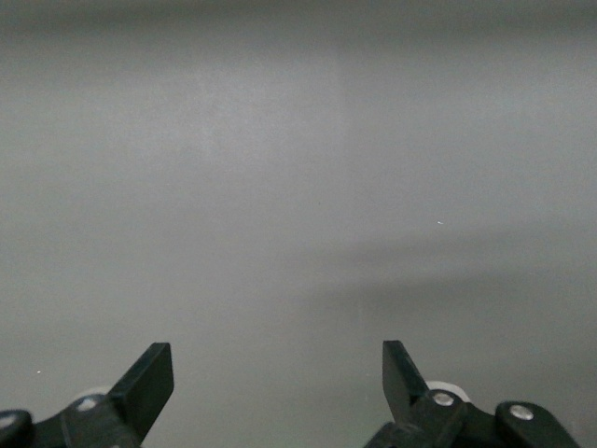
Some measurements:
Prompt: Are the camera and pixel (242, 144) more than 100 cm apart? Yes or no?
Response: No

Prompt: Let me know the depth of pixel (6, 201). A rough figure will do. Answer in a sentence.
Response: It's roughly 57 cm from the lens.

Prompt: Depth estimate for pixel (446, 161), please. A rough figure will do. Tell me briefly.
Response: 55 cm.

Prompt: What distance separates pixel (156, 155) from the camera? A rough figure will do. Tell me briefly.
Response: Approximately 56 cm.

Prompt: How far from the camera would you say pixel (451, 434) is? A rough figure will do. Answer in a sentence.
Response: The camera is 9 cm from pixel (451, 434).

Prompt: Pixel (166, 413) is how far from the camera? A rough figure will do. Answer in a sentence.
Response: The depth is 63 cm.

